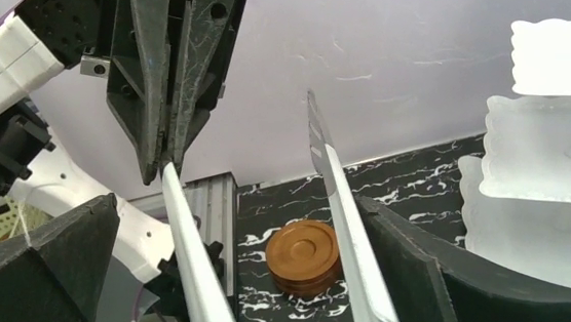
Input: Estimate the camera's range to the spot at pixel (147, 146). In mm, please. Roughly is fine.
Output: approx. 179 mm
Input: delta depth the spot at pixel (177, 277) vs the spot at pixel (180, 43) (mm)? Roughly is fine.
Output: approx. 324 mm
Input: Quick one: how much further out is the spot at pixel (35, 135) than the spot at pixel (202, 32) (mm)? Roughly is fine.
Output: approx. 270 mm
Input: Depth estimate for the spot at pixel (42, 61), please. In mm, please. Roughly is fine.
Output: approx. 340 mm
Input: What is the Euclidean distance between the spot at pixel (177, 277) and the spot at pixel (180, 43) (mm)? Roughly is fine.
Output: approx. 384 mm
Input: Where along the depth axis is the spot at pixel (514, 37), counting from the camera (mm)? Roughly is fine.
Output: approx. 504 mm
